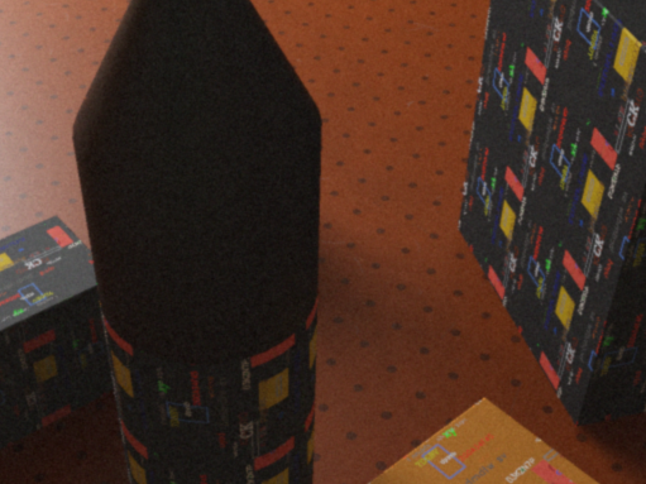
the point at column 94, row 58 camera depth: 85.7 centimetres
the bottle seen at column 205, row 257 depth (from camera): 36.1 centimetres
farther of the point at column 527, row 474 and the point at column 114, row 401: The point at column 114, row 401
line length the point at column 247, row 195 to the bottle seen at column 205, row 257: 2.8 centimetres
